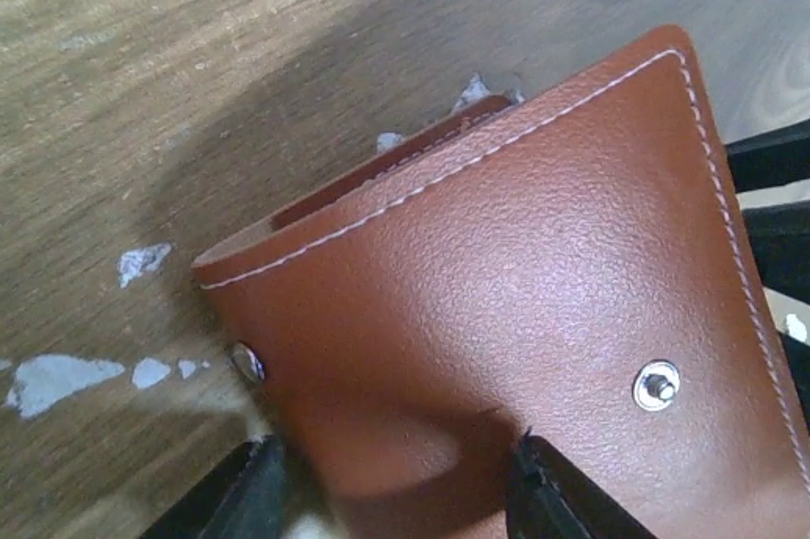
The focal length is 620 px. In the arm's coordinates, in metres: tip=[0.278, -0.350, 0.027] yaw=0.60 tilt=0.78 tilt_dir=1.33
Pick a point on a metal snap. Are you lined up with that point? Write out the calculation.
Metal snap: pixel (659, 380)
Spot straight below the gripper: (391, 477)
Gap right in the picture ≈ 0.036 m
Gap up in the picture ≈ 0.014 m
Picture right, in the arm's axes = (cos(yaw), sin(yaw)) = (cos(0.60), sin(0.60)) = (0.825, 0.565)
Picture up, in the arm's axes = (-sin(yaw), cos(yaw)) = (-0.565, 0.825)
Move = gap right * picture right + gap up * picture up = 0.036 * (0.825, 0.565) + 0.014 * (-0.565, 0.825) = (0.022, 0.032) m
Goal = tip + move = (0.278, -0.350) + (0.022, 0.032) = (0.300, -0.318) m
Length of the move = sqrt(0.022^2 + 0.032^2) = 0.039 m
Lined up (within 0.02 m)? 0.039 >= 0.02, so no
